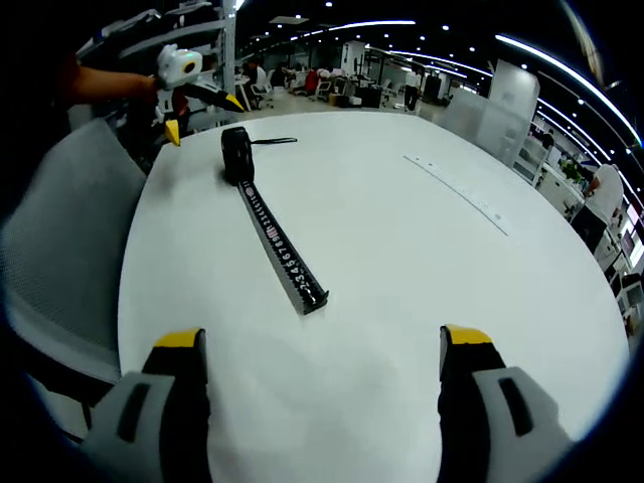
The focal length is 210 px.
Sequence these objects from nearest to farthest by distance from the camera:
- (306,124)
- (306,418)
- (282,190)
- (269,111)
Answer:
(306,418)
(282,190)
(306,124)
(269,111)

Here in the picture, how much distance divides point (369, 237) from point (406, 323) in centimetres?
11.4

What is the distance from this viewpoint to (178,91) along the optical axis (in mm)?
237

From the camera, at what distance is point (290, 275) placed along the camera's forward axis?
197 mm

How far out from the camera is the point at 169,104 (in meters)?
0.224

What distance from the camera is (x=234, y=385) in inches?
5.10

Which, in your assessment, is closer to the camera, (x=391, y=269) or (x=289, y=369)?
(x=289, y=369)

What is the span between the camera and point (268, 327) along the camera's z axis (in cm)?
17.0

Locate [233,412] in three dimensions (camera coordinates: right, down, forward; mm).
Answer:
(-71, 132, 114)

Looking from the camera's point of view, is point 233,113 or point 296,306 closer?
point 296,306

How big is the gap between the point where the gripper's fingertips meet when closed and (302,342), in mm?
50

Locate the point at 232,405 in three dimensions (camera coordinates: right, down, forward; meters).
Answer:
(-0.072, 0.128, 0.118)

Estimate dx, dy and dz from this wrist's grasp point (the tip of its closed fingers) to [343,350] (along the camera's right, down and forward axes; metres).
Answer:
(0.011, 0.030, 0.036)

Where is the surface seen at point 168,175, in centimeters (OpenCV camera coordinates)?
(-33.2, -14.0, 34.5)

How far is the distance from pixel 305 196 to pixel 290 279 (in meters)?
0.150

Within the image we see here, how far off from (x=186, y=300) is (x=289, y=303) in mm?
107

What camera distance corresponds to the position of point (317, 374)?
145 millimetres

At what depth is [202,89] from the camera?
27.0 cm

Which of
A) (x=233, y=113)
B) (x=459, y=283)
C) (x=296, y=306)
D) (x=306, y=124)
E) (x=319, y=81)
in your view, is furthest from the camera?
(x=319, y=81)

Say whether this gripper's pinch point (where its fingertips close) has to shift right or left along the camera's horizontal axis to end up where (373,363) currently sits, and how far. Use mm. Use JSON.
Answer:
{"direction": "right", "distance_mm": 36}

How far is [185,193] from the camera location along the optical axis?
0.982 feet

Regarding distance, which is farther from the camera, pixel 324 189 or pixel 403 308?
pixel 324 189

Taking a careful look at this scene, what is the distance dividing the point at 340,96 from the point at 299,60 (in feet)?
6.495

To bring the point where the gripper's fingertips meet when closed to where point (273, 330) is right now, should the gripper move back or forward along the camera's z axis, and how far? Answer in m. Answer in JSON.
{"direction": "forward", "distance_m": 0.043}

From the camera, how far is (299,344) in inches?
6.39

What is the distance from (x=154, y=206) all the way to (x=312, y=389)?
0.358 m

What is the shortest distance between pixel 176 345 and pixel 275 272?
0.139 m
